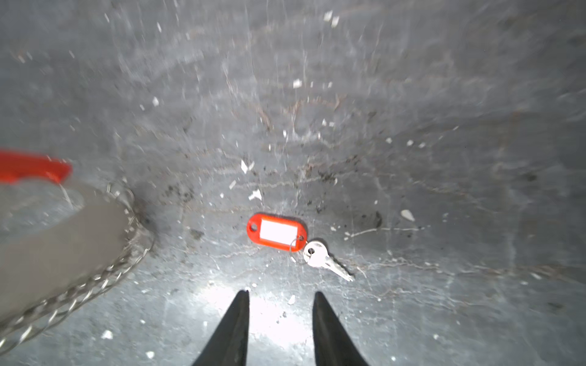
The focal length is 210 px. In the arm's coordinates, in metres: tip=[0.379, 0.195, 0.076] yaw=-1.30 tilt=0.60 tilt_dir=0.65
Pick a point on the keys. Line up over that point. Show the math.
Keys: at (276, 232)
Where the gripper would land: (299, 261)
Offset right in the image ≈ -0.017 m
Offset up in the image ≈ 0.020 m
Image right, in the arm's axes = (cos(yaw), sin(yaw)) = (cos(-1.30), sin(-1.30)) = (0.267, -0.964)
Image up, in the arm's axes = (-sin(yaw), cos(yaw)) = (0.964, 0.267)
Move = offset right * image right + offset up * image up = -0.017 * (0.267, -0.964) + 0.020 * (0.964, 0.267) = (0.015, 0.022) m
New position = tip + move = (0.379, 0.195) + (0.015, 0.022) = (0.394, 0.217) m
Distance to move = sqrt(0.015^2 + 0.022^2) = 0.027 m
Lined up before moving (within 0.02 m)? 0.027 >= 0.02, so no
